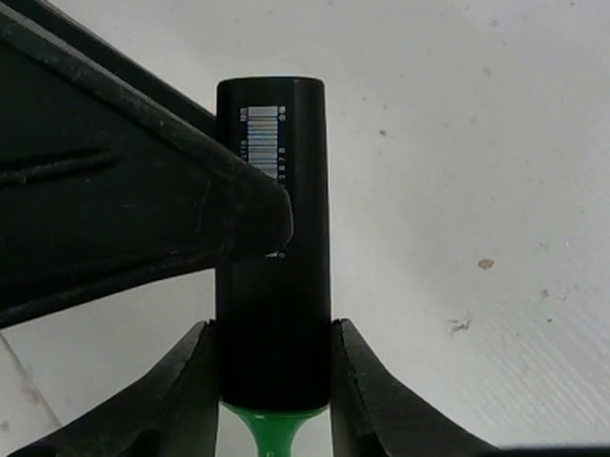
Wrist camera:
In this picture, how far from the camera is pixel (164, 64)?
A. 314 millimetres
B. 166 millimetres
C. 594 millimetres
A

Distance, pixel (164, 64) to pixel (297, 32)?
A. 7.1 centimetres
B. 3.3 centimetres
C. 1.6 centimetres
A

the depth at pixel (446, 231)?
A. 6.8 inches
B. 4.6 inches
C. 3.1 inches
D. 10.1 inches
D

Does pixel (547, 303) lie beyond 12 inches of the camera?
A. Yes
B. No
B

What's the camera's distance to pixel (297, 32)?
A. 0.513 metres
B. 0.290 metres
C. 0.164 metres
B

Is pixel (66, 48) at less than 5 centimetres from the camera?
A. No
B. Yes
A

